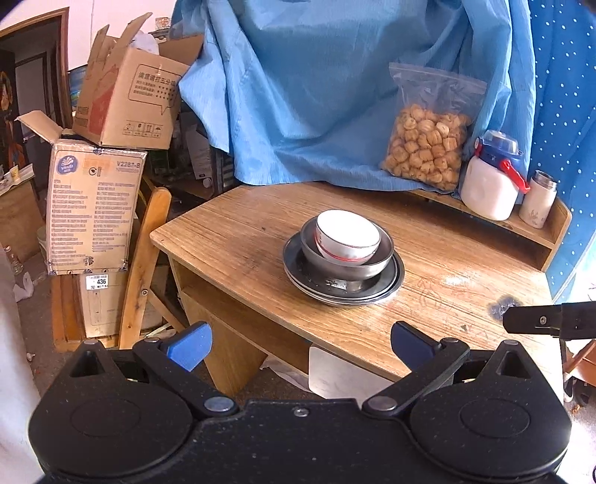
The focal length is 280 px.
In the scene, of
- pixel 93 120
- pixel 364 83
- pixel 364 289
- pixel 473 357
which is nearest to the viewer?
pixel 473 357

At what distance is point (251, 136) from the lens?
1.923 ft

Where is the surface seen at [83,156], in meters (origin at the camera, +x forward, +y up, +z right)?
(0.375, 0.183, -0.406)

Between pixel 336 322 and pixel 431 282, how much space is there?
0.537ft

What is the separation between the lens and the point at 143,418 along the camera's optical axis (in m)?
0.048

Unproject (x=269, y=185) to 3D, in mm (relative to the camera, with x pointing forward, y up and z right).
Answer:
(629, 158, -75)

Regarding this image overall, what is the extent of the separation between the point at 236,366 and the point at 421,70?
3.195 ft

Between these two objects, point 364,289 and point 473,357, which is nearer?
point 473,357

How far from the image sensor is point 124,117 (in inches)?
15.65

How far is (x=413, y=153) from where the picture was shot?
1.647ft

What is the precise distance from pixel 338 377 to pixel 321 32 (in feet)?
2.027

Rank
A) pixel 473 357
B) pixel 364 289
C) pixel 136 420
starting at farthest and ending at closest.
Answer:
pixel 364 289, pixel 473 357, pixel 136 420

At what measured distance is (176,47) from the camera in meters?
0.450

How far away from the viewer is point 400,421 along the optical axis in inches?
2.09

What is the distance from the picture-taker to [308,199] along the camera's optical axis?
1.881ft

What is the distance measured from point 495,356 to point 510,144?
0.463 m

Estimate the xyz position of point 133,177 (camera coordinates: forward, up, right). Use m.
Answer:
(0.484, 0.157, -0.344)

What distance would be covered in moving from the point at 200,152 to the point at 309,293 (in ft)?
1.835

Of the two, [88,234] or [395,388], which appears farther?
[88,234]

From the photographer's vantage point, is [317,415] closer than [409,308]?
Yes

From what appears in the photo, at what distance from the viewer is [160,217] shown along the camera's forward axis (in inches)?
21.59

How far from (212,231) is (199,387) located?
17.00 inches

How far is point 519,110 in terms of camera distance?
348 millimetres
